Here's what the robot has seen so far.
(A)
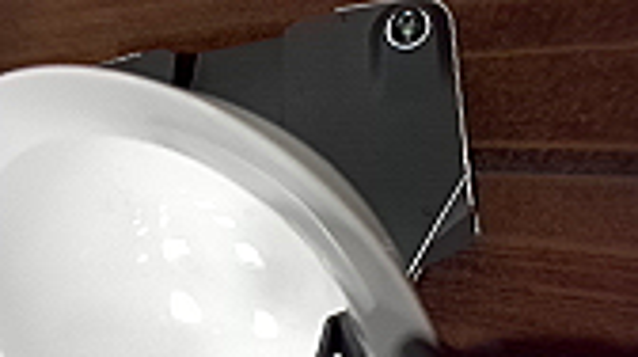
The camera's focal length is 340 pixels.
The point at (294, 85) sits 476 millimetres from the camera.
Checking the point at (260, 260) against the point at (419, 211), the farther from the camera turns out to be the point at (419, 211).
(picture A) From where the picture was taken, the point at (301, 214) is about 124 millimetres away.
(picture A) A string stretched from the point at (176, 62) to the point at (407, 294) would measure 633 millimetres.
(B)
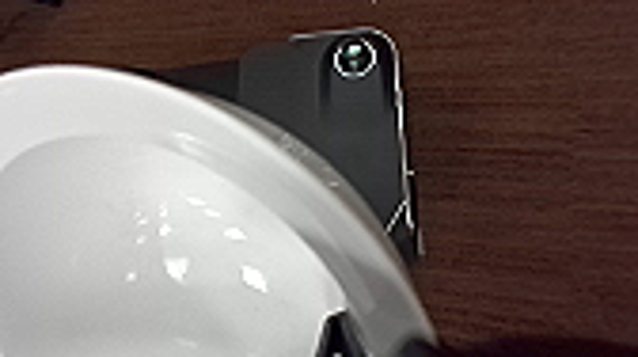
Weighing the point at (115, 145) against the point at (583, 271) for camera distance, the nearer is the point at (115, 145).
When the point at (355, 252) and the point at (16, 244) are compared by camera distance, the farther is the point at (16, 244).
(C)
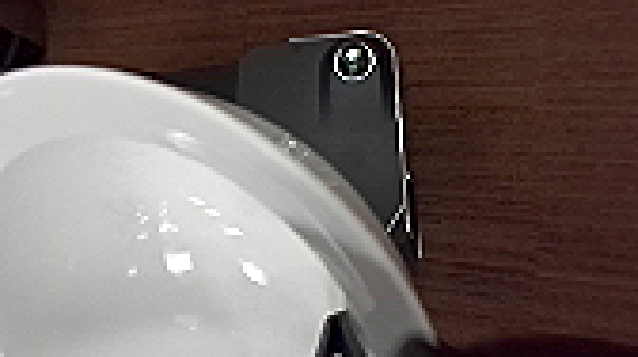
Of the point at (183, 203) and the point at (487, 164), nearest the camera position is the point at (183, 203).
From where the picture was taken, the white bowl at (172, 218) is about 162 millimetres away.
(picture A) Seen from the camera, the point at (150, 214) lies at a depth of 149 millimetres.
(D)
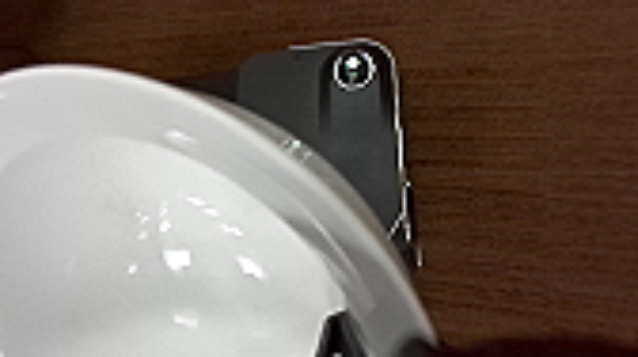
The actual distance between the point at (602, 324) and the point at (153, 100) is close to 847 millimetres.
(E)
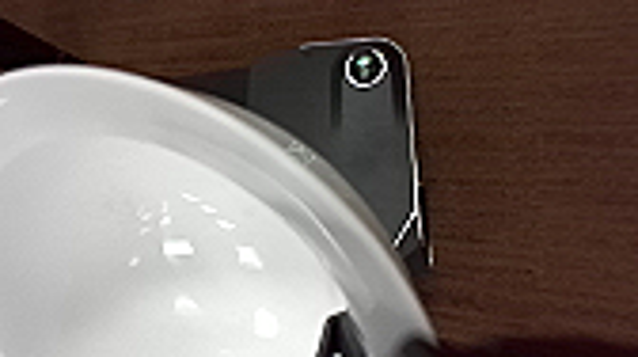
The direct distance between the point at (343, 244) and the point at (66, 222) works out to 131 millimetres.
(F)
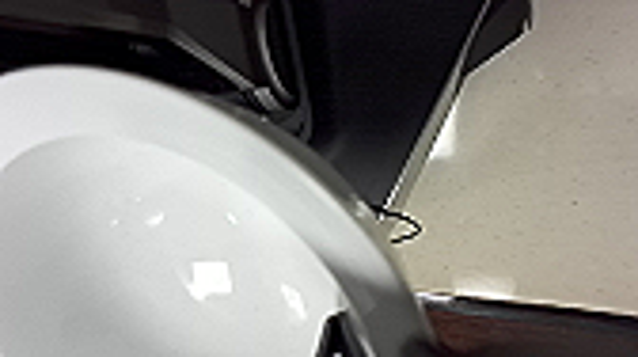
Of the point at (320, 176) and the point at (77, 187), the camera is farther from the point at (77, 187).
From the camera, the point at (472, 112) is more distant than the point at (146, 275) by 492 millimetres.
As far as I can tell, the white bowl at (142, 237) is 141 millimetres from the camera.
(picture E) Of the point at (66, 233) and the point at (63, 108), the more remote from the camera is the point at (66, 233).
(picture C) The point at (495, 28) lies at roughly 584 millimetres from the camera.
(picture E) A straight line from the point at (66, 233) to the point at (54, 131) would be 49 millimetres long.
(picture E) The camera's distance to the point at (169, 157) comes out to 150 millimetres.
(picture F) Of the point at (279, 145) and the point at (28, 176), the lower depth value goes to the point at (279, 145).
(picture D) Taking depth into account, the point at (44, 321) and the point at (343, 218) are 147 millimetres apart.
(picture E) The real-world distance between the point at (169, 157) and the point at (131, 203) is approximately 31 millimetres.
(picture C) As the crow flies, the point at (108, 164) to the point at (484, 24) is 617 millimetres.
